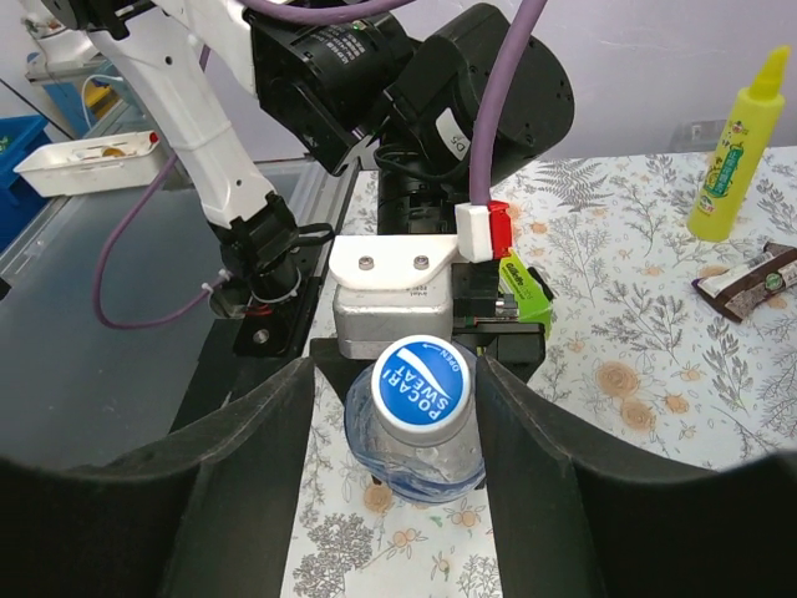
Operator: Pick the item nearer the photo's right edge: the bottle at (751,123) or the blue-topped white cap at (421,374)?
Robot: the bottle
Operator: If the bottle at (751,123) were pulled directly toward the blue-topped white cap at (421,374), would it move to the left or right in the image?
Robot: left
